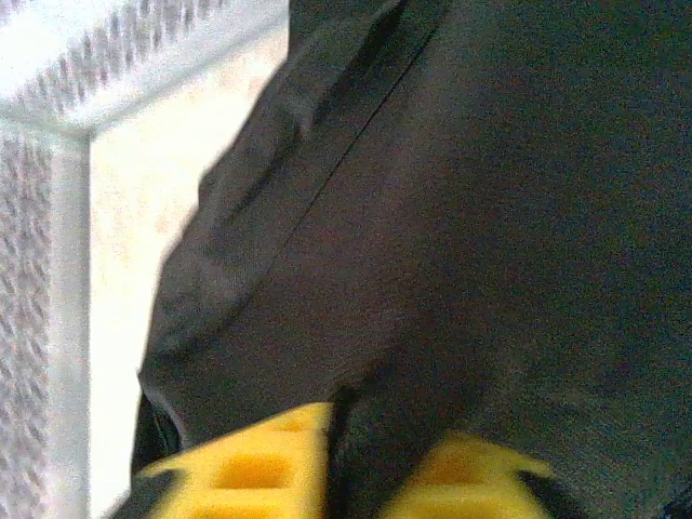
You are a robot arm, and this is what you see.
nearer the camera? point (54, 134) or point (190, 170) Point (190, 170).
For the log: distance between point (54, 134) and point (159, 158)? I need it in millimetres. 241 mm.
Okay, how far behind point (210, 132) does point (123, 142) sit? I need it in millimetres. 100 mm.
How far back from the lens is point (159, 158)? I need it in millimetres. 597 mm.
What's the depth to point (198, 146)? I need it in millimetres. 556 mm.
